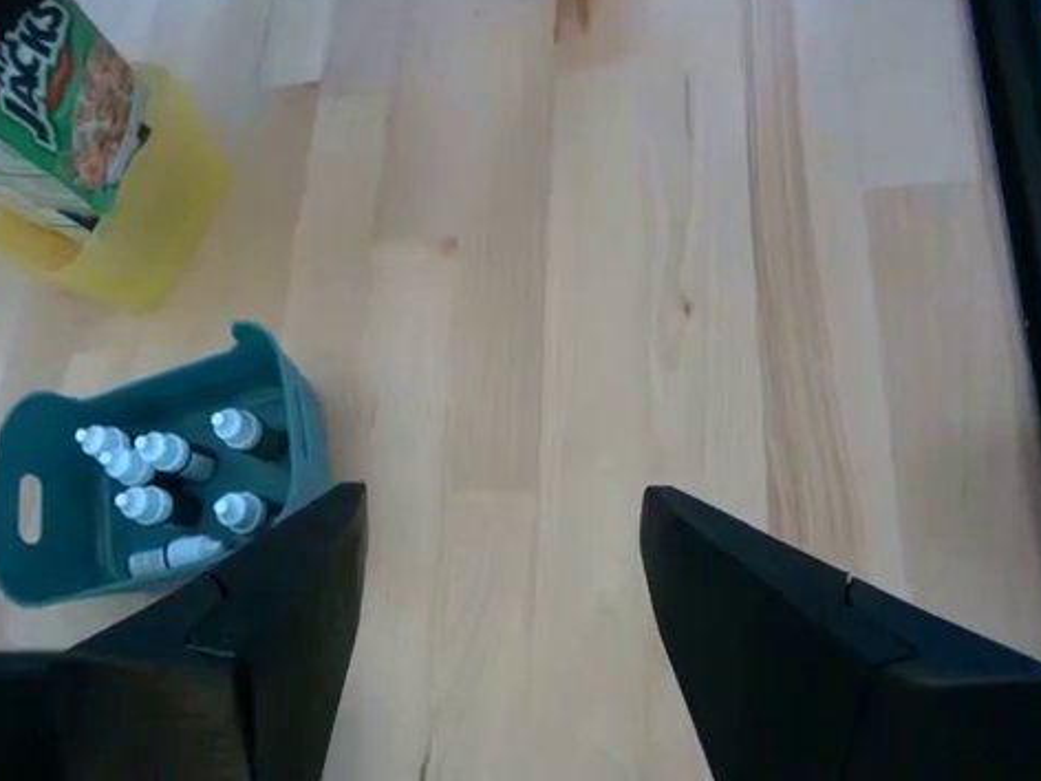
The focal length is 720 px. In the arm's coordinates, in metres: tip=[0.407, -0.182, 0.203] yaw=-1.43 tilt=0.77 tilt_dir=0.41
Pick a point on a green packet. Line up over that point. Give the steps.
Green packet: pixel (20, 107)
Going straight down, the gripper lands at: (592, 618)
Gap right in the image ≈ -0.220 m
Gap up in the image ≈ 0.212 m
Image right, in the arm's axes = (cos(yaw), sin(yaw)) = (cos(-1.43), sin(-1.43)) = (0.140, -0.990)
Image up, in the arm's axes = (-sin(yaw), cos(yaw)) = (0.990, 0.140)
Move = gap right × image right + gap up × image up = -0.220 × (0.140, -0.990) + 0.212 × (0.990, 0.140) = (0.179, 0.247) m
New position = tip + move = (0.407, -0.182) + (0.179, 0.247) = (0.586, 0.065) m
Distance to move = √(0.179² + 0.247²) = 0.305 m
Lined up to begin with (within 0.02 m)? 0.305 ≥ 0.02, so no
